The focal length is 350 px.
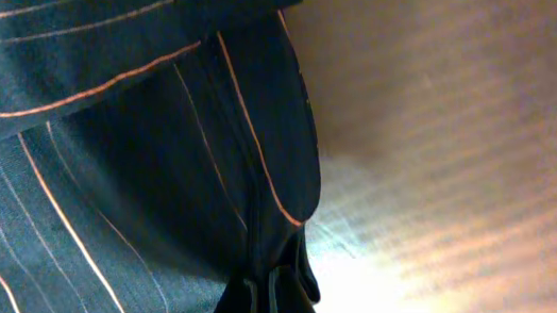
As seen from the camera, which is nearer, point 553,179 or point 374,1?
point 374,1

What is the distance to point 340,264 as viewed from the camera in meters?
0.101

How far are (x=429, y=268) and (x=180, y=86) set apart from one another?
88 millimetres

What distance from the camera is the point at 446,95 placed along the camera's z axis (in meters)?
0.086

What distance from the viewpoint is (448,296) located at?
0.359 ft

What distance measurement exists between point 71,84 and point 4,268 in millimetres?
59

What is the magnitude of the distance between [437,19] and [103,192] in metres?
0.090

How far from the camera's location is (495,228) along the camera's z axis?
0.333 feet

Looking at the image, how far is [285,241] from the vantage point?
0.304 feet

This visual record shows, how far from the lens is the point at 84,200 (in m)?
0.087

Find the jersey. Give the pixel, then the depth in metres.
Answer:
[85, 183], 0.085 metres

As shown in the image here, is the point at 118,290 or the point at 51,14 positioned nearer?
the point at 51,14

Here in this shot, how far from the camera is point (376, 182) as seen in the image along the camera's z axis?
93 mm

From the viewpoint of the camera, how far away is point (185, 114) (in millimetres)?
82

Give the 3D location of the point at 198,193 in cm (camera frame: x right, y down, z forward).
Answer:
(-2.1, 0.9, 8.8)

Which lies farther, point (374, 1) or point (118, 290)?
point (118, 290)

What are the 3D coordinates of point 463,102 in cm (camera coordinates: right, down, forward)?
(4.6, -1.3, 8.7)

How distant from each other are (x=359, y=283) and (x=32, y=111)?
100mm
